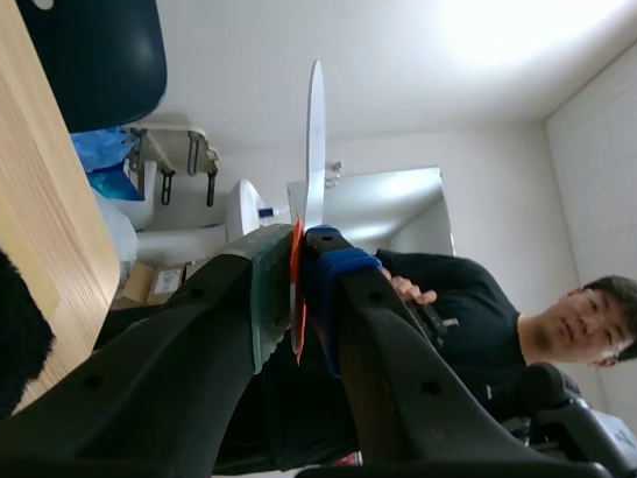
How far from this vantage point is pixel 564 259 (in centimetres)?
255.7

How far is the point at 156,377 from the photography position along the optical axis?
0.070 meters

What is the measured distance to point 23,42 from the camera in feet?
1.501

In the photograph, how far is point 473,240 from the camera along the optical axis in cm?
257.5

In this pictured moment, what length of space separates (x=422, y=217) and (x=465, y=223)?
1.432 feet

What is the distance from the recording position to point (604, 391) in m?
2.448

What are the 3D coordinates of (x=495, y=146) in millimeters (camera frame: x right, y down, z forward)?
(1037, -543, 2602)

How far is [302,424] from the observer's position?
1022 mm

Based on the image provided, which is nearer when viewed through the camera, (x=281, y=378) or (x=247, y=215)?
(x=281, y=378)

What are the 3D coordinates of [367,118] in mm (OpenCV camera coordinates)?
(256, -630, 2359)

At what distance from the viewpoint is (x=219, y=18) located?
1.558 meters

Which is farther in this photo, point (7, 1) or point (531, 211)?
point (531, 211)

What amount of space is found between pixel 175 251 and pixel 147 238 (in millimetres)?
170

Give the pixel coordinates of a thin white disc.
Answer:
[315,128]

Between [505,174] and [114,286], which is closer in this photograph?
[114,286]

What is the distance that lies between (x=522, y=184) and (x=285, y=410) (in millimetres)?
2129

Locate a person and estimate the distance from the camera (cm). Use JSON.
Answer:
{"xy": [475, 303], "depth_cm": 107.0}

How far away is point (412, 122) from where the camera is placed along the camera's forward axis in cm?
245.3

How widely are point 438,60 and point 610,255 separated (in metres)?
1.338
